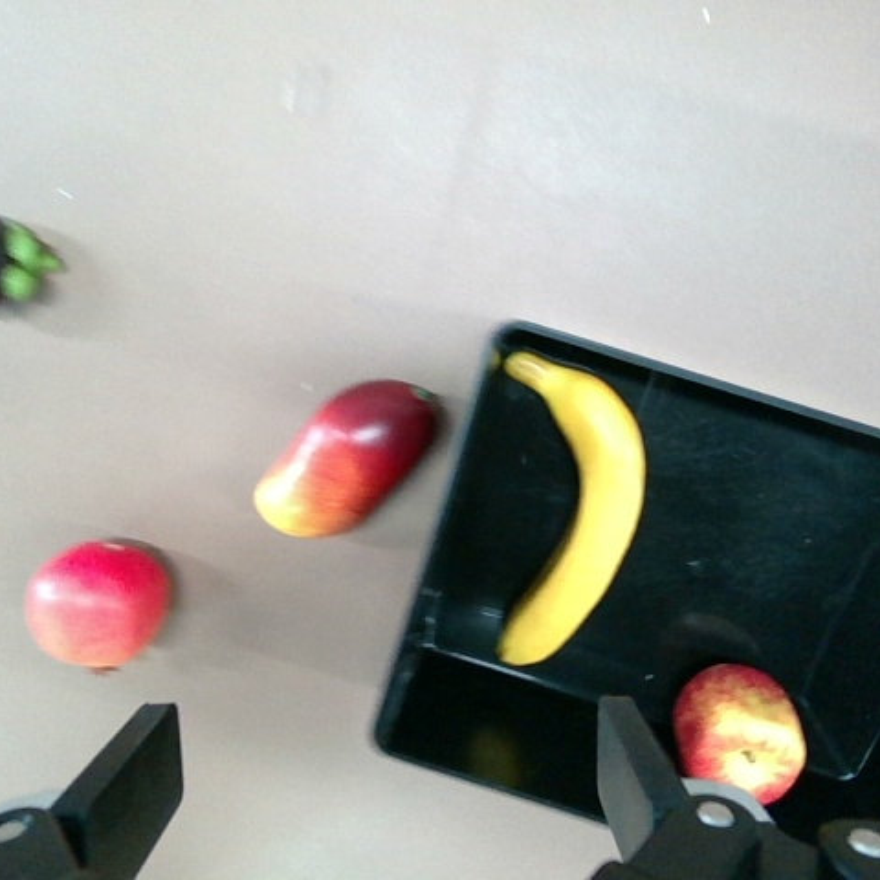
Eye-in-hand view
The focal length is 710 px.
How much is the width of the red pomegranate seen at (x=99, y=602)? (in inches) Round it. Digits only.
3
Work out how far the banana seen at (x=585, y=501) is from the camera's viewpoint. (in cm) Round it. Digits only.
40
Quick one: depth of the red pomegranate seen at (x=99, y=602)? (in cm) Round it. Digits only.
43
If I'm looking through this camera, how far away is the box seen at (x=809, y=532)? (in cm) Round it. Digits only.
42
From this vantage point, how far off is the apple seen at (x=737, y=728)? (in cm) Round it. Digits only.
39
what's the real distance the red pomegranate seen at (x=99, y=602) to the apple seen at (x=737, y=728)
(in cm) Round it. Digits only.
38
